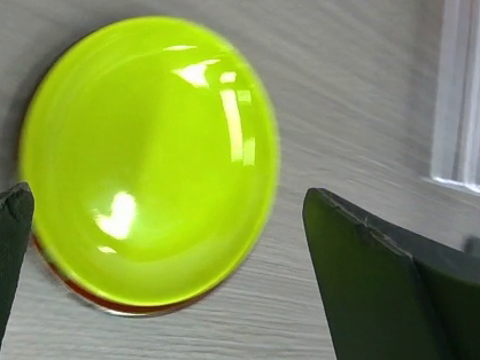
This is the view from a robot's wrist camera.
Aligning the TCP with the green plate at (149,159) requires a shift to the left.
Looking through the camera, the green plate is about 25.0 cm away.
